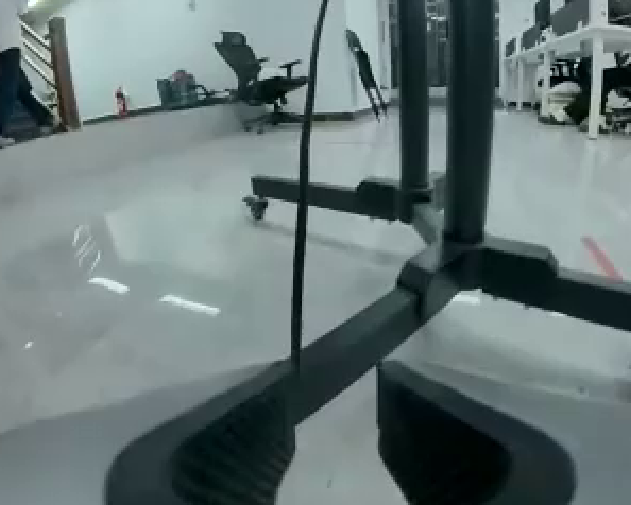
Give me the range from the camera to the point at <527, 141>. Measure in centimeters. Roughly 161.6cm from the viewpoint.
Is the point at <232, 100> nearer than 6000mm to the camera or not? yes
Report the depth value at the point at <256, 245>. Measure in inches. About 28.1in from the camera.
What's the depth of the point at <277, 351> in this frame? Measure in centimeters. 42.4cm.
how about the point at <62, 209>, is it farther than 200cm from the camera no
